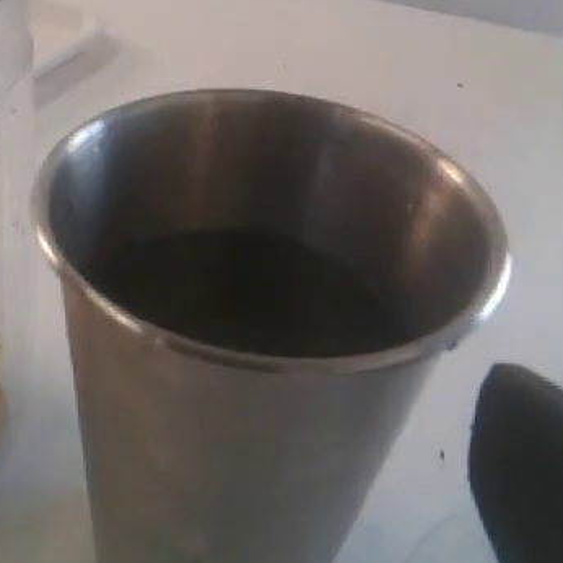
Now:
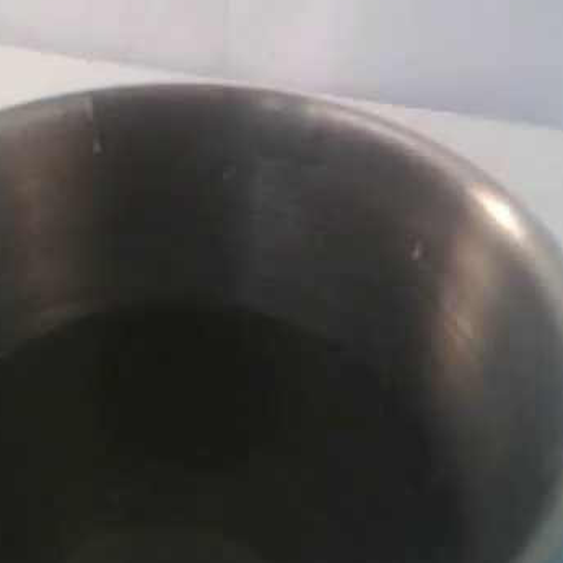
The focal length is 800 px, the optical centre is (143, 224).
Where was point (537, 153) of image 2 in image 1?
[538, 61]
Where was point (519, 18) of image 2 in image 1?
out of view
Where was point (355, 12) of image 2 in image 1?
out of view
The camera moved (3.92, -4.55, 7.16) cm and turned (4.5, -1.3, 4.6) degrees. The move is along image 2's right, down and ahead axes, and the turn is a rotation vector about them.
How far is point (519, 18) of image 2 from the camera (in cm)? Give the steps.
Same point in image 1: out of view, so can't triangulate
Depth ≈ 49.1 cm
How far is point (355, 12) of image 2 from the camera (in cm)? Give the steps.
Same point in image 1: out of view, so can't triangulate
Depth ≈ 52.7 cm
